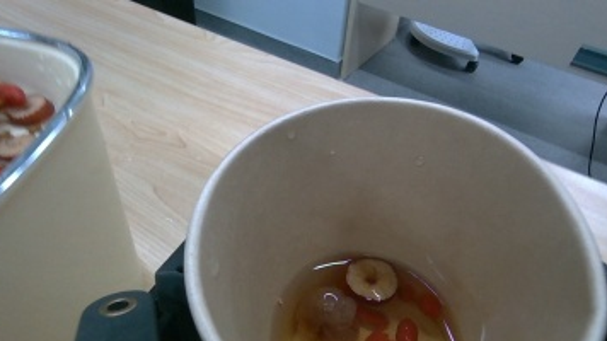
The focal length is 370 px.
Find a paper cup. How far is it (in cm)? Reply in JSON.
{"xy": [522, 256], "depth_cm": 8.7}
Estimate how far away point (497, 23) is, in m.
1.221
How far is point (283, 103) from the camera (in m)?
0.377
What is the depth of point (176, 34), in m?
0.449
